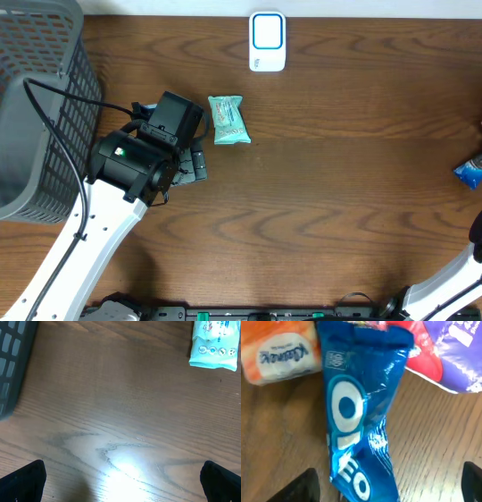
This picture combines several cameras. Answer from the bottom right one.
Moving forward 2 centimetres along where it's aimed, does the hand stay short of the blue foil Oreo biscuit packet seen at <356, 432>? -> Yep.
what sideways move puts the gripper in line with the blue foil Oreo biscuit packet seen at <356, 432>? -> Something like 1.8 centimetres to the left.
